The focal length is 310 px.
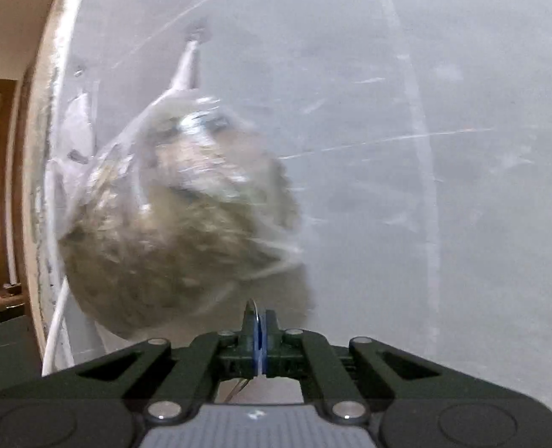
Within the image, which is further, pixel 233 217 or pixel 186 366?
pixel 233 217

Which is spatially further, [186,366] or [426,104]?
[426,104]

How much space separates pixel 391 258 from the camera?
0.893 feet

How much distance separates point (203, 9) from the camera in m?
0.403

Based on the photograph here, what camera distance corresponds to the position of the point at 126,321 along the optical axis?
0.937 feet

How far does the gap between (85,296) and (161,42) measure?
0.424m

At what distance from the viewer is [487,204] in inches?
9.09

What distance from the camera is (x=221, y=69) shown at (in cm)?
38.5

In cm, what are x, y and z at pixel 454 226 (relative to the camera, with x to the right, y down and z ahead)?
(15.5, 0.1, 24.2)

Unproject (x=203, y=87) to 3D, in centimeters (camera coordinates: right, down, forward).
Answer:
(-9.8, -19.1, 40.1)

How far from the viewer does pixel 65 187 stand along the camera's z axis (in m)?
0.437

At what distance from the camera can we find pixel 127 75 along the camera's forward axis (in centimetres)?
50.1

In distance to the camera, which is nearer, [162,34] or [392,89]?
[392,89]

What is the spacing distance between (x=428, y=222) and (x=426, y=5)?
0.766ft

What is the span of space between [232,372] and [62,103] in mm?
714

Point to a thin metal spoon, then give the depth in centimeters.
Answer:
(238, 390), 37.0 centimeters

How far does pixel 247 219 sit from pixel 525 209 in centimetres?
24.6

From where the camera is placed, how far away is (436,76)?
25.3 cm
